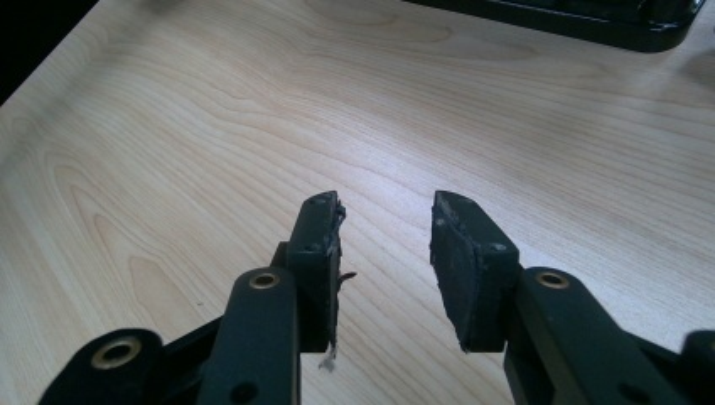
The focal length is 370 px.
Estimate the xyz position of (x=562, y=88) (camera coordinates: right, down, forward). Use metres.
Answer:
(0.100, -0.055, 0.177)

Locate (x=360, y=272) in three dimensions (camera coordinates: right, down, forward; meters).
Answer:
(0.002, 0.034, 0.176)

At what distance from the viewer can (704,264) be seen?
131 millimetres

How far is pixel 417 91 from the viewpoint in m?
0.207

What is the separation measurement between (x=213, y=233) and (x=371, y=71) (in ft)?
0.450

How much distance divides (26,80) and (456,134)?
48.0cm

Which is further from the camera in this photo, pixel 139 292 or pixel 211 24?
pixel 211 24

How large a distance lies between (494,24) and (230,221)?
19.0cm

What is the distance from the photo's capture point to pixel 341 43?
0.805 feet

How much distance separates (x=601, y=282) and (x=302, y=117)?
7.00 inches

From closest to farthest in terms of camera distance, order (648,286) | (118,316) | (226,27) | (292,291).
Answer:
(292,291) < (648,286) < (118,316) < (226,27)

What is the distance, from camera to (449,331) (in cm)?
15.2

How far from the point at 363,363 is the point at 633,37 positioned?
192 millimetres

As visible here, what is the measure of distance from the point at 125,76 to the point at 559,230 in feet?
1.194

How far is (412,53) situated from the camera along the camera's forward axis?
8.65 inches

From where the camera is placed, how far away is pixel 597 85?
0.171 m

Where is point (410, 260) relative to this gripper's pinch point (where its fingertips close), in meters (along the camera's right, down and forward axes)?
(0.016, 0.020, 0.057)

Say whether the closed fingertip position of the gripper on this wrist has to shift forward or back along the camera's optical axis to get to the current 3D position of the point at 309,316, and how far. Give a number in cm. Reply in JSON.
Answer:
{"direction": "back", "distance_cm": 3.5}

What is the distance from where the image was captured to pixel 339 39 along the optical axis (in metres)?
0.248

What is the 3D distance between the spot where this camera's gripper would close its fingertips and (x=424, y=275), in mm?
62

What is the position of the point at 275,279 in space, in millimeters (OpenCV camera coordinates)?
(-16, 15, 72)

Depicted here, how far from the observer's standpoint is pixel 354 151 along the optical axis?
8.10 inches

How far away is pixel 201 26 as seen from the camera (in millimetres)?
317

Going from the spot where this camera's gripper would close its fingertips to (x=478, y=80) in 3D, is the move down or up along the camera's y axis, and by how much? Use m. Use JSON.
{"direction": "up", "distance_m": 0.072}

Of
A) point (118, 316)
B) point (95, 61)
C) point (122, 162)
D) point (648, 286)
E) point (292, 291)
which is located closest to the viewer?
point (292, 291)

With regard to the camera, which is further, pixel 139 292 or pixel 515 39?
pixel 139 292

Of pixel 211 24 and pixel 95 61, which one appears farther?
pixel 95 61
